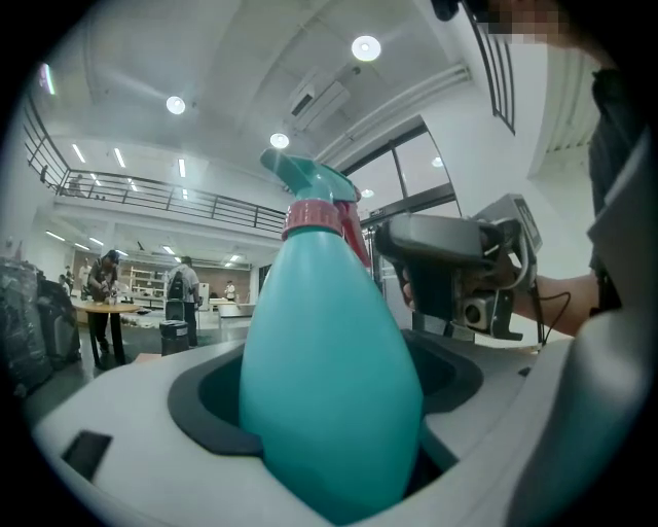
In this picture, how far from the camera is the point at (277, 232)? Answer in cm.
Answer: 431 centimeters from the camera.
